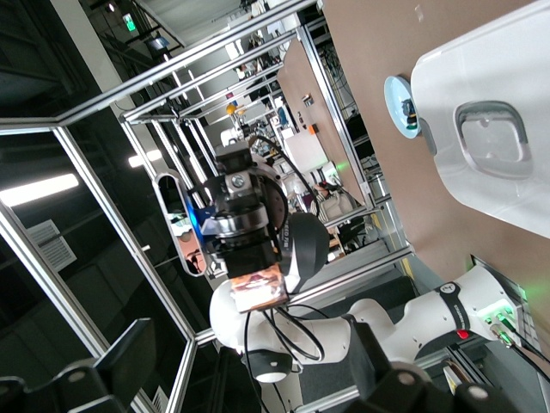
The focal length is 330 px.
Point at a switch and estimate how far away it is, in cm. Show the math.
Location: (258, 292)
Edges: (234, 299), (284, 282)
Apparent span = √((284 − 234)² + (299 − 282)²) = 53 px
True span ≈ 3.4 cm
Distance = focal length × true span / apparent span = 330 × 3.4 / 53 = 21.2 cm
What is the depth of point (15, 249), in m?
0.918
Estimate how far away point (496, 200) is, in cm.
42.6
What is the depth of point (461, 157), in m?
0.460
